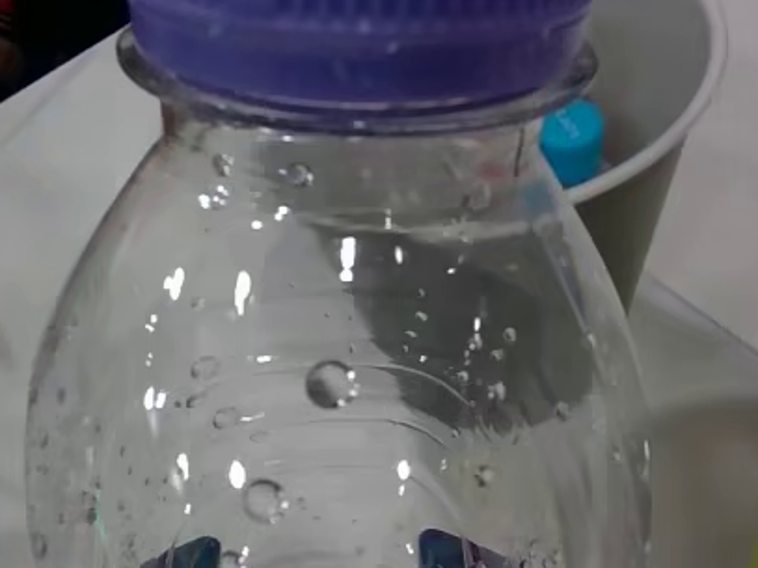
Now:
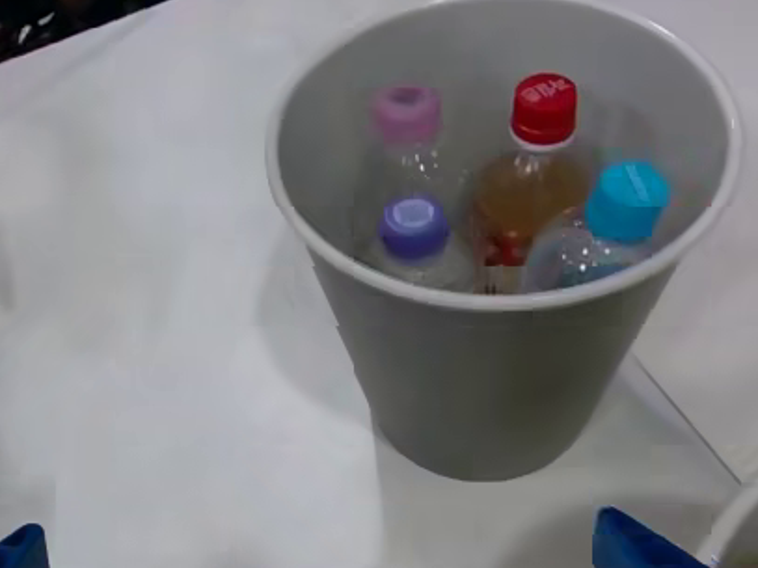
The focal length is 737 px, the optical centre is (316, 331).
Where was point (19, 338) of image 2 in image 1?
[24, 392]
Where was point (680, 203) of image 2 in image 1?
[658, 97]
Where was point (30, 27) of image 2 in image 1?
out of view
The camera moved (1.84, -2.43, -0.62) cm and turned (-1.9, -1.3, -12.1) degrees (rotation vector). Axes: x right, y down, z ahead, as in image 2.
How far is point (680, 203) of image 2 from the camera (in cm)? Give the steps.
Same point in image 1: (658, 97)
Lens distortion: small
Corrected for the turn = (658, 97) rotated by (1.9, 1.3, 12.1) degrees = (727, 148)
Parallax in y = 148 − 203 = -55 px
Pixels from centre = 148 − 331 = -183 px
Depth = (focal length × move down − pixels from centre × move ahead) ÷ parallax = (737 × (-2.43) − (-183) × (-0.62)) ÷ (-55) = (-1790.91 − 113.46) ÷ (-55) = -1904.37 ÷ (-55) = 34.6 cm
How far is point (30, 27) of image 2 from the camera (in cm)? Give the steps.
Same point in image 1: out of view, so can't triangulate
Estimated depth ≈ 159.9 cm
